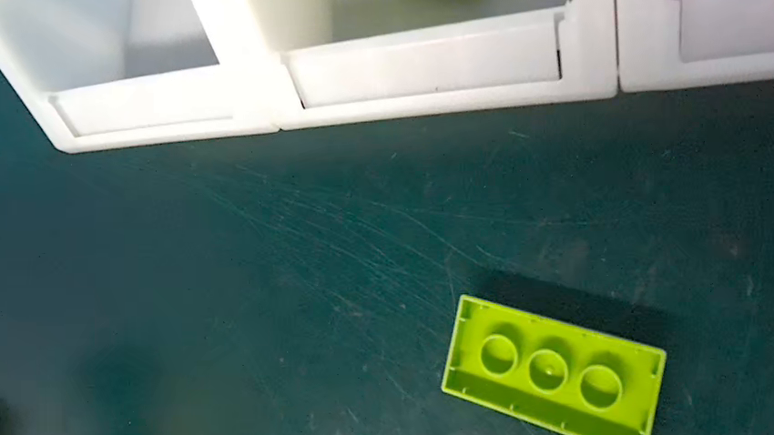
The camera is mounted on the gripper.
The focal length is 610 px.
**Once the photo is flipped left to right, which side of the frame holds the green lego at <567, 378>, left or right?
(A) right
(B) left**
B

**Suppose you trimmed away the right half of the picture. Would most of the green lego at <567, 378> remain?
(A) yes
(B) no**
B

